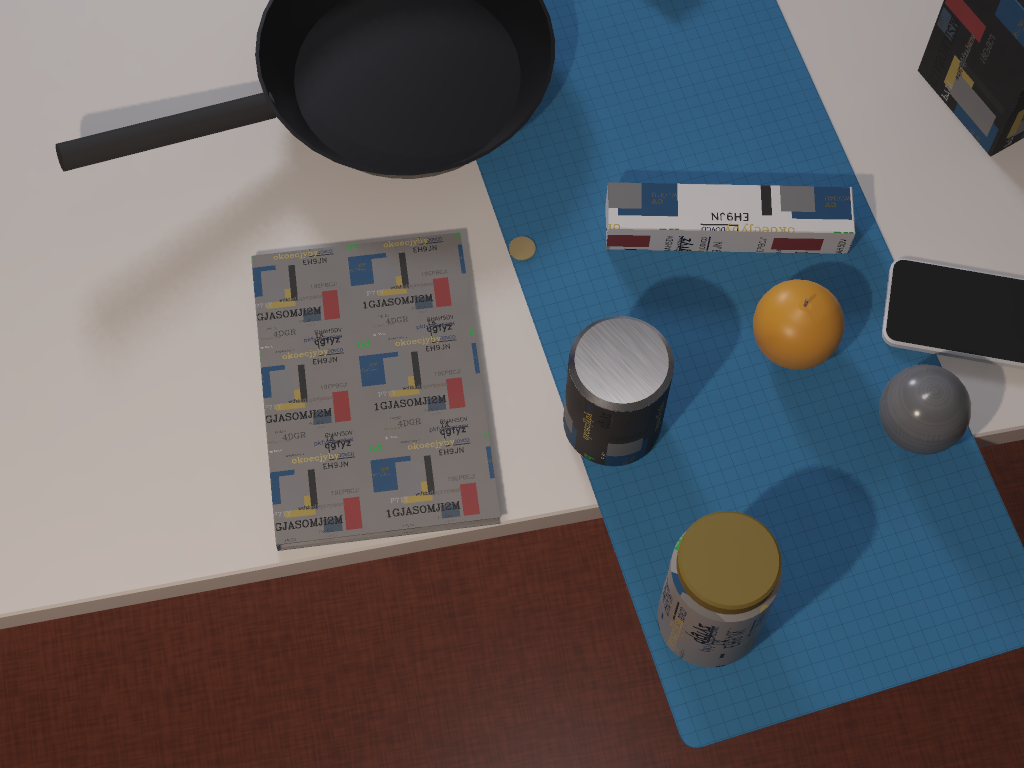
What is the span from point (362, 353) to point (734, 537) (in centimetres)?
34.3

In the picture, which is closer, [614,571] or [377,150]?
[377,150]

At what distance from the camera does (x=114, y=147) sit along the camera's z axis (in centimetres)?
140.5

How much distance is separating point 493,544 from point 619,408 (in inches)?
29.21

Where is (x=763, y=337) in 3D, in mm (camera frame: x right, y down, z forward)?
(188, -35, 1371)

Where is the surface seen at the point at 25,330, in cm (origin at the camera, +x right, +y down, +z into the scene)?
(-37.4, -4.1, 141.3)

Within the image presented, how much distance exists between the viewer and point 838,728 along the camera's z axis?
6.272ft

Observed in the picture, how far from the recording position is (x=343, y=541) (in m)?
1.343

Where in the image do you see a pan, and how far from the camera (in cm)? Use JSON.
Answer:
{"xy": [375, 84], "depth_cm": 150.4}

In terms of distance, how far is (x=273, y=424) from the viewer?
4.488 feet

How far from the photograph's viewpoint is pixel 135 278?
4.701ft

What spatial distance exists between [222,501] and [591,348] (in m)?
0.300

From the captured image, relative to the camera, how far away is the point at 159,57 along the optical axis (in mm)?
1519

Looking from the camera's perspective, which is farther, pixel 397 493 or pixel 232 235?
pixel 232 235

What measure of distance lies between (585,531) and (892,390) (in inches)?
27.70

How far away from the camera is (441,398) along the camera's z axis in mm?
1378

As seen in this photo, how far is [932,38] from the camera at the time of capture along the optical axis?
1.476m

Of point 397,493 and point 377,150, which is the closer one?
point 397,493

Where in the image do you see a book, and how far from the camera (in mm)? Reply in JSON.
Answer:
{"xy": [372, 392], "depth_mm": 1380}
